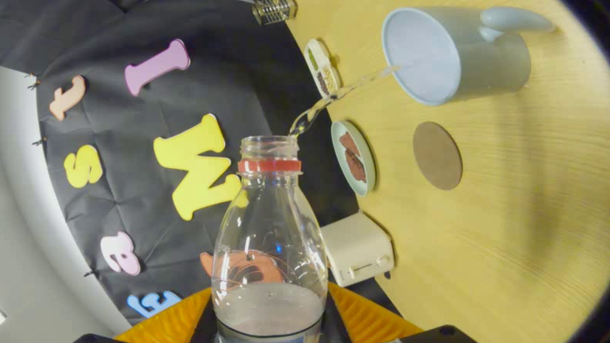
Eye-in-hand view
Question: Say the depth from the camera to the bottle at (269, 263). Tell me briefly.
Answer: That's 9.8 centimetres.

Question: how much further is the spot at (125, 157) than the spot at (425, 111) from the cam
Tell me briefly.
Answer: It's 53.2 centimetres farther away.

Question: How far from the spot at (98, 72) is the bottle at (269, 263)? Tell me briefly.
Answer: My estimate is 124.3 centimetres.

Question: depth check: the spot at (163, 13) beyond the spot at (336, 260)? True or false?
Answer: True.

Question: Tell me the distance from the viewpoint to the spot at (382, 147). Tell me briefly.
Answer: 49.3 centimetres or so.

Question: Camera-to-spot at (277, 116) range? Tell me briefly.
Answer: It's roughly 79.3 centimetres from the lens.

